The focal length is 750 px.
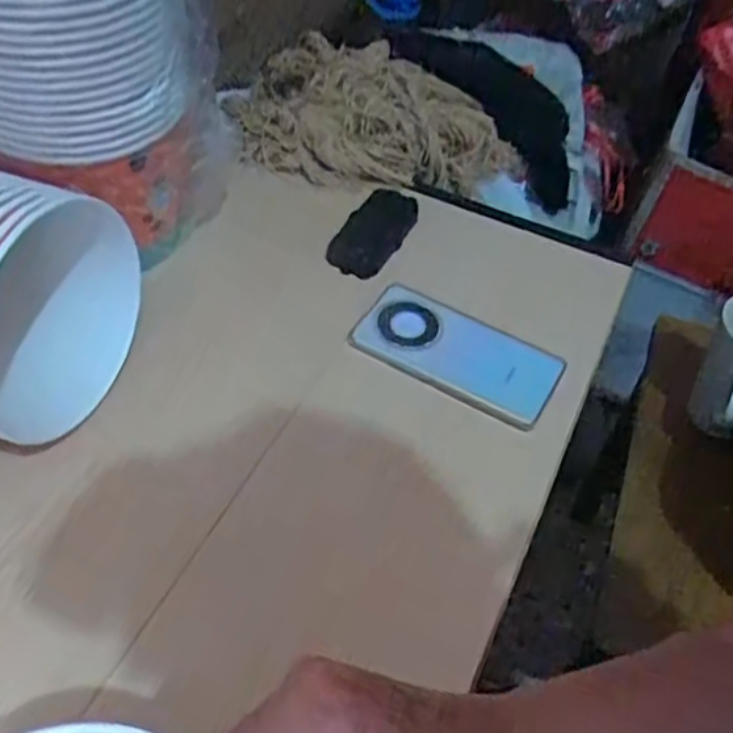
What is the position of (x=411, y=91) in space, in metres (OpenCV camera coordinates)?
(0.045, -0.276, 0.747)

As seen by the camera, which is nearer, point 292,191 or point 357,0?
point 292,191

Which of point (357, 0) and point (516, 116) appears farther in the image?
point (357, 0)

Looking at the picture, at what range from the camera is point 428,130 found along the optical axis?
0.756 metres

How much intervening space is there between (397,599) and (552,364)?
0.223m

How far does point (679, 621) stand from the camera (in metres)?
0.696

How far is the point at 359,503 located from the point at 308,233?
0.267m

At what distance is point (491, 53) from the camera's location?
44.05 inches

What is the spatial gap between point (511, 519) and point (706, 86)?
3.165 feet

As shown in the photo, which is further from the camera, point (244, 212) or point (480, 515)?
point (244, 212)

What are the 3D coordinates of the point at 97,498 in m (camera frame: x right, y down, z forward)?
(-0.202, 0.099, 0.562)

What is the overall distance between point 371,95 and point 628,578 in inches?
21.31

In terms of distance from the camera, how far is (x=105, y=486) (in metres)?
0.563

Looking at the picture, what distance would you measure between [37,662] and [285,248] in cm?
38.1

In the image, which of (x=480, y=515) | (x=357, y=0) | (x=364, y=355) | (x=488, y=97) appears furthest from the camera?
(x=357, y=0)

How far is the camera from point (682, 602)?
2.290ft

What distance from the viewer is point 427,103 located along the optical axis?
75.2cm

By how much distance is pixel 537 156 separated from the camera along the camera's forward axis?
3.280 ft

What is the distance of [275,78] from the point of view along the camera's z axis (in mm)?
827

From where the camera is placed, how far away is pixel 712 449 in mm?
727

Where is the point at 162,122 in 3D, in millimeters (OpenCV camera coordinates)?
(-150, -179, 548)

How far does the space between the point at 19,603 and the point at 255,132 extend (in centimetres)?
48.7

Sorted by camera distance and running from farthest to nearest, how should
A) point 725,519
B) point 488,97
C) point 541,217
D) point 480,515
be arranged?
point 488,97
point 541,217
point 725,519
point 480,515
